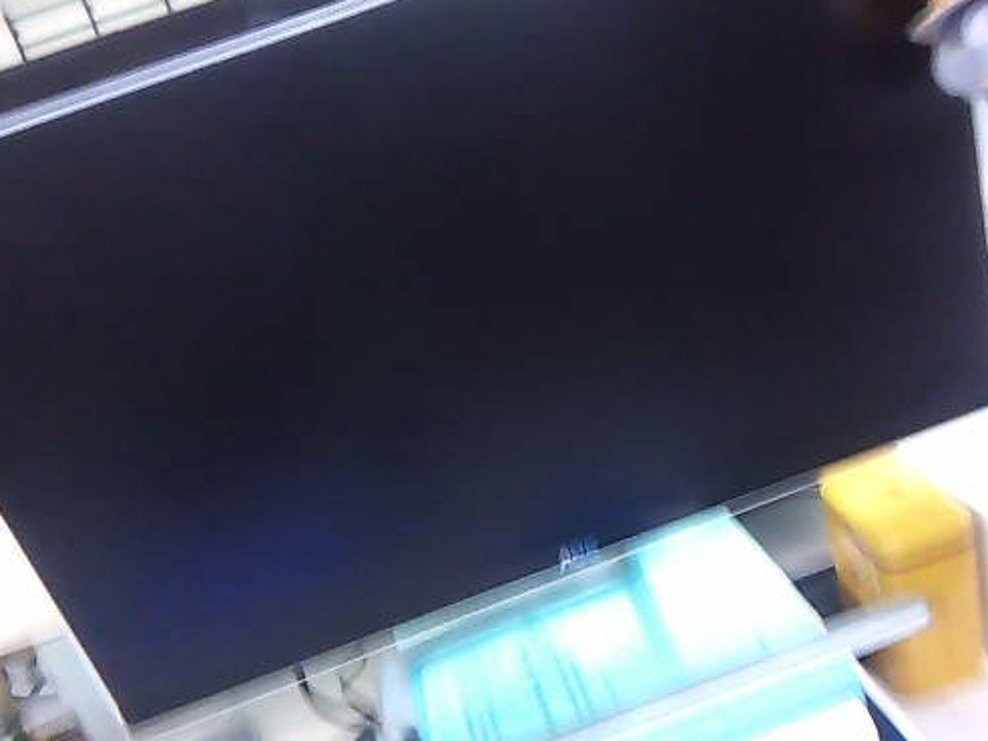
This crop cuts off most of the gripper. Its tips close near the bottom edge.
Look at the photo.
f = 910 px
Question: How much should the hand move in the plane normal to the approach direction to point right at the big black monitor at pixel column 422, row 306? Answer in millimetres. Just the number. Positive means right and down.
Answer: -22, 119

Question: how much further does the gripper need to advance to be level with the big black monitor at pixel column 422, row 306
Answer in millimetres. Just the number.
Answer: 338

